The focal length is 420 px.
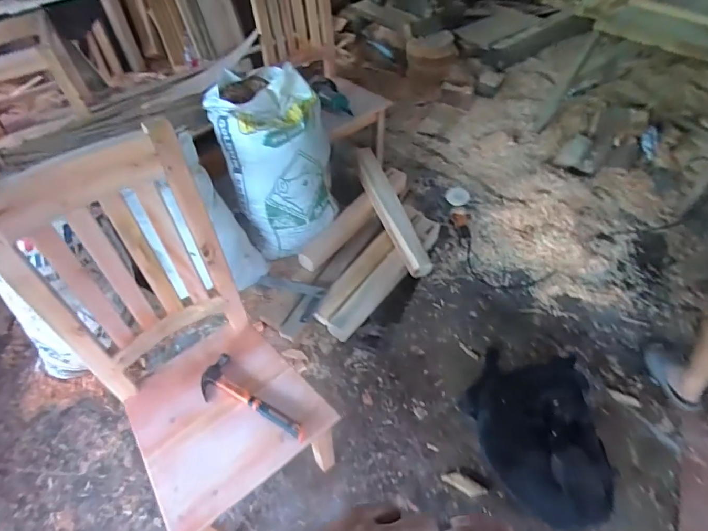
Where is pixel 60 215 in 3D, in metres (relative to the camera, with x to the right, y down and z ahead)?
(-0.539, -0.091, 0.745)

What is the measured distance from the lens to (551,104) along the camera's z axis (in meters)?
2.451

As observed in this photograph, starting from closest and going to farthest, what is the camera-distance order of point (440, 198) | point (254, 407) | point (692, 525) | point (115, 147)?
point (115, 147), point (254, 407), point (692, 525), point (440, 198)

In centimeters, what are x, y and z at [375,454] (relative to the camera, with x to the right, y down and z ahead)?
(6.9, 63.1, 140.4)

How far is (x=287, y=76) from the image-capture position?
4.939ft

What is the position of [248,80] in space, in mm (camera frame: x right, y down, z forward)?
(-436, -761, 1704)

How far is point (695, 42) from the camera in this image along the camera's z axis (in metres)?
1.355

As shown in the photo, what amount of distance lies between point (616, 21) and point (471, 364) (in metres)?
1.301

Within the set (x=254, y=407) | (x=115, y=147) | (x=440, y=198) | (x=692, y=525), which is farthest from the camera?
(x=440, y=198)

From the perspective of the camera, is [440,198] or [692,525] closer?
[692,525]

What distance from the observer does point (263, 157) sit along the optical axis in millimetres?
1541

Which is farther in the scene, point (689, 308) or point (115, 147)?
point (689, 308)

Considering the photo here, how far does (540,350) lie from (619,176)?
111.2 centimetres

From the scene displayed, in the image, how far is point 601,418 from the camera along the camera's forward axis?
4.866ft

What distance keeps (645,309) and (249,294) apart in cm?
161.3

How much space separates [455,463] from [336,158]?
5.754 feet

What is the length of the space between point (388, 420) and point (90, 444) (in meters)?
1.035

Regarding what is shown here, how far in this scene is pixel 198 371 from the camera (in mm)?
1115

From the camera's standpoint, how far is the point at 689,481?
1.316 m

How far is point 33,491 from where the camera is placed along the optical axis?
4.320 ft

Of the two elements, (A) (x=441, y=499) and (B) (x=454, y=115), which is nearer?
(A) (x=441, y=499)

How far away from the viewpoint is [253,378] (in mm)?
1090

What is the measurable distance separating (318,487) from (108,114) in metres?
1.555
